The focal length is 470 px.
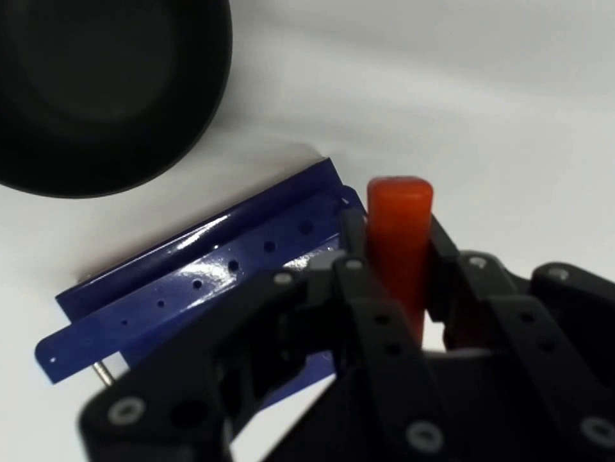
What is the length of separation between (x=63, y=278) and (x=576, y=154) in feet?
1.185

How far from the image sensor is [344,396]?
8.4 cm

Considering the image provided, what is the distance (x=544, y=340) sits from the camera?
8.8cm

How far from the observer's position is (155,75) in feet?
1.008

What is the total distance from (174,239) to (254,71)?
0.401ft

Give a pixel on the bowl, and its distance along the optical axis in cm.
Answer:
(97, 65), 30.6 cm

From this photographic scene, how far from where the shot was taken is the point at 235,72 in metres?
0.312

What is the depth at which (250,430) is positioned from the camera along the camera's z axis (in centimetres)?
10.8

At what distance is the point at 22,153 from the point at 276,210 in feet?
0.511

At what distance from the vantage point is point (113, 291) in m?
0.302

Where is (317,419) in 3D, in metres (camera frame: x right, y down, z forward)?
(0.002, 0.032, 0.079)

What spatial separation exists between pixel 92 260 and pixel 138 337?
7.4 cm

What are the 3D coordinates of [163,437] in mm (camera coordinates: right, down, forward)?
(-25, 36, 81)

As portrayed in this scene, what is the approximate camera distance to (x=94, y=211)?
31.9 centimetres

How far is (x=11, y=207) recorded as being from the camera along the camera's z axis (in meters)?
0.318
